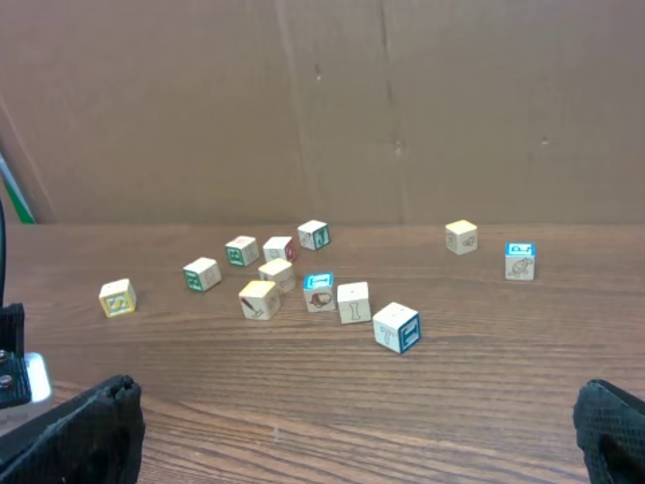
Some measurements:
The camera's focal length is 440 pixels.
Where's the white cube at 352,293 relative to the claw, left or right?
Left
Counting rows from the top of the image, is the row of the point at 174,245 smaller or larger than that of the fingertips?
Smaller
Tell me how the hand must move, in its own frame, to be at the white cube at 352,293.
Left by 0.018 m, down by 0.159 m and forward by 0.304 m
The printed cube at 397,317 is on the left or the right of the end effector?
Right
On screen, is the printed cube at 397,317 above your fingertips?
Yes
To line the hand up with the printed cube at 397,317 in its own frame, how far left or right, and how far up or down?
Right by 0.024 m and down by 0.154 m
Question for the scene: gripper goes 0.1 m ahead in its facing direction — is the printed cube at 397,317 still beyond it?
Yes
